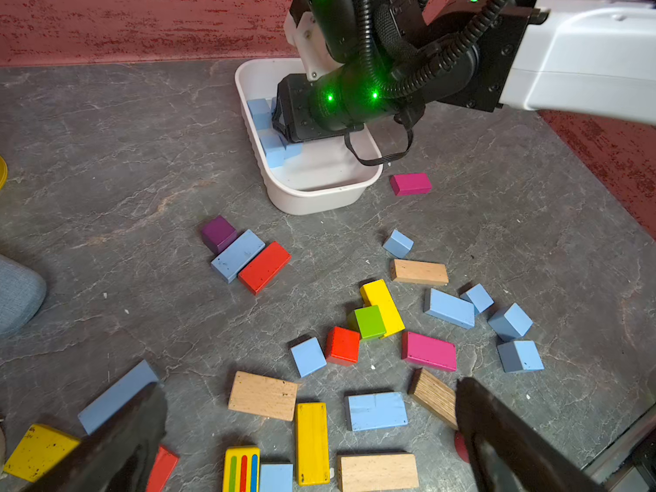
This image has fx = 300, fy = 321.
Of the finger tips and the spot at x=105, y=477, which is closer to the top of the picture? The finger tips are nearer the top of the picture than the spot at x=105, y=477.
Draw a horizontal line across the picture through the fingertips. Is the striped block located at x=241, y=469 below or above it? The striped block located at x=241, y=469 appears below the fingertips in the picture.
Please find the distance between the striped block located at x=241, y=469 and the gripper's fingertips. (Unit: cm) Distance from the fingertips to the striped block located at x=241, y=469: 20.8 cm.
